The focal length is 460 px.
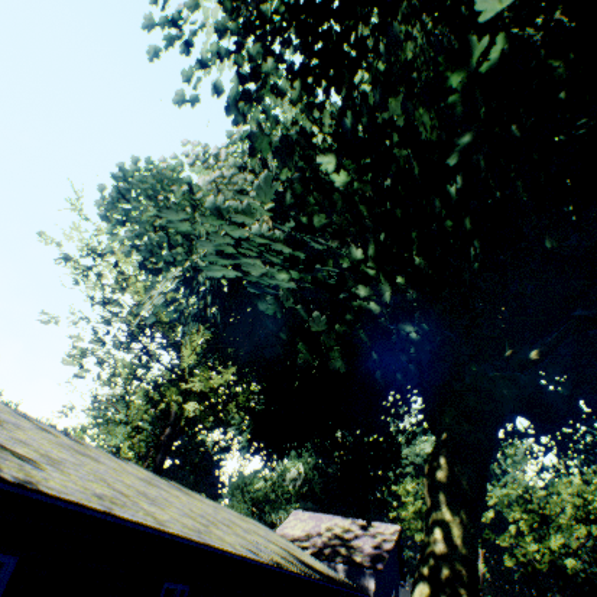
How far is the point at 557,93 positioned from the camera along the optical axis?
5873mm

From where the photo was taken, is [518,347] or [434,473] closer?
[518,347]

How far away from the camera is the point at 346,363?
10.8 metres

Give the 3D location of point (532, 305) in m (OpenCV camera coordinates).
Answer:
(3.49, 0.12, 6.73)

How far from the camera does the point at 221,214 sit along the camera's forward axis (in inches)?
472

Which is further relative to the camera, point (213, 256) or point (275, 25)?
point (275, 25)

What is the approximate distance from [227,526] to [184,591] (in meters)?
3.47

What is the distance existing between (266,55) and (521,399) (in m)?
11.4

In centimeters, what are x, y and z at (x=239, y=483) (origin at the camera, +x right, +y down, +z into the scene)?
(-1007, 3196, 7742)

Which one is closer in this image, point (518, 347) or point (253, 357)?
point (518, 347)

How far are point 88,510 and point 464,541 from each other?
800 cm

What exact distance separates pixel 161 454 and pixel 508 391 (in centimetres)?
2240

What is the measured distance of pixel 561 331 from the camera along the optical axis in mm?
5456

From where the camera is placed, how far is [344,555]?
1512 inches

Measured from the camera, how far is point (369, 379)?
14029 millimetres

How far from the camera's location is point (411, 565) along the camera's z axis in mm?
74337

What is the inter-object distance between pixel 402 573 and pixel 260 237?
45.4 meters

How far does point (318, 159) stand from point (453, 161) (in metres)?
1.97

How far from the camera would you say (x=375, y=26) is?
26.7 feet

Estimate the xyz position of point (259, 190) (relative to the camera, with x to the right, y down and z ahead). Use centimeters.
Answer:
(-92, -257, 1157)

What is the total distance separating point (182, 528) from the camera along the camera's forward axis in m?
9.68

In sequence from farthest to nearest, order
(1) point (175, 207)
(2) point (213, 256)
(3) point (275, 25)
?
1. (1) point (175, 207)
2. (3) point (275, 25)
3. (2) point (213, 256)

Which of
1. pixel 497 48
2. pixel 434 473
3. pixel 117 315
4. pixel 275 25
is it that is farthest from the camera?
pixel 117 315
